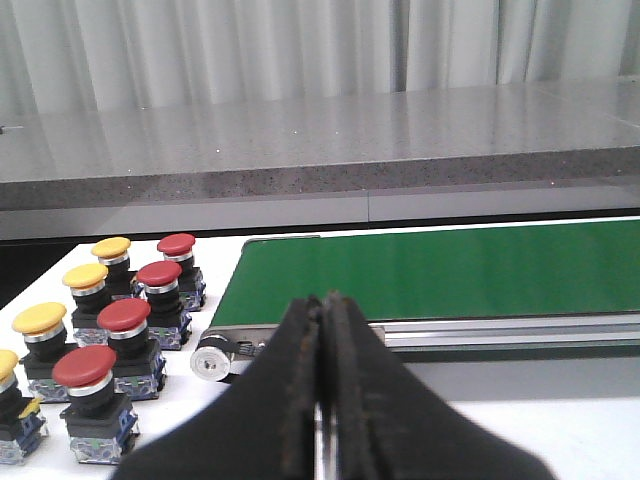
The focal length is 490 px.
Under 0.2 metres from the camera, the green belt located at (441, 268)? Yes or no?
no
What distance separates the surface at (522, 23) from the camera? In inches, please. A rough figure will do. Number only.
44
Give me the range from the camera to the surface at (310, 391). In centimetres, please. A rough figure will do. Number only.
8
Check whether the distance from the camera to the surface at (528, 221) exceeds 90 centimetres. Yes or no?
no
